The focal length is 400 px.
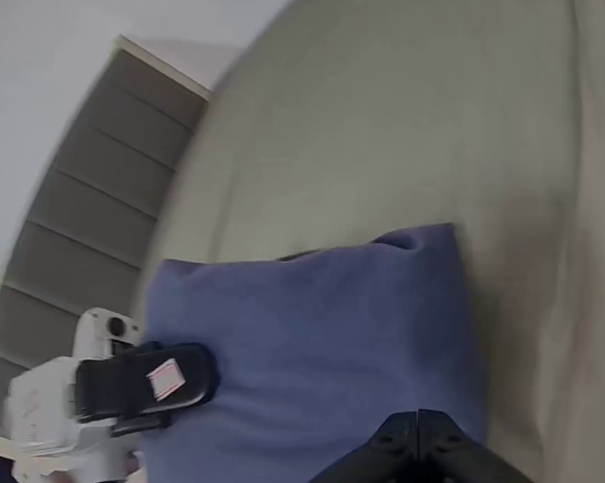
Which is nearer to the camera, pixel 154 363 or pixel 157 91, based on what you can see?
pixel 154 363

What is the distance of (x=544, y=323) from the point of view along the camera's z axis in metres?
0.156

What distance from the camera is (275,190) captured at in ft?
1.502

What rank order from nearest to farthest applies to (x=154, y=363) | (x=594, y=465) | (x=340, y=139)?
(x=594, y=465), (x=154, y=363), (x=340, y=139)

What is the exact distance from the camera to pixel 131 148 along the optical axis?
3.581ft

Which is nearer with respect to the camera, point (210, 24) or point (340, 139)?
point (340, 139)

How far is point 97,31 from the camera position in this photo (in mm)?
1155

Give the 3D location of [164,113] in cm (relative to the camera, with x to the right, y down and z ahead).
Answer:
(-44.5, -39.0, 118.4)

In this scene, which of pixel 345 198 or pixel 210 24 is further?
pixel 210 24

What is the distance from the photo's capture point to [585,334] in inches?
5.43

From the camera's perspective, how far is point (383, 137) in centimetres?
32.1

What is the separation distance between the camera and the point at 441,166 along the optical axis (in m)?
0.251

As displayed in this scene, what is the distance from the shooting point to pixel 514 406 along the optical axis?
0.505ft

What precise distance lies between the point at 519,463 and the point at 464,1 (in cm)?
37.8

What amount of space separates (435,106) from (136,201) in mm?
962

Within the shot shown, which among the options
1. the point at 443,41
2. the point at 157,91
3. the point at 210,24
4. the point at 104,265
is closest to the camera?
the point at 443,41

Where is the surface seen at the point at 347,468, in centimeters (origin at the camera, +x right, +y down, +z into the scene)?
(0.7, 4.9, 7.7)

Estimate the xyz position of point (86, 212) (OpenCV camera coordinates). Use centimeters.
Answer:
(-56.9, -7.5, 96.7)

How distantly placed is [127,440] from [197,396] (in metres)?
0.097

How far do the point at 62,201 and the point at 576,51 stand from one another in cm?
108.8

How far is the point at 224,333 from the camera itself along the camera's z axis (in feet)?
0.711

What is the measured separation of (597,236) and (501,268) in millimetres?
53

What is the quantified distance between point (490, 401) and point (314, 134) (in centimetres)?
34.3
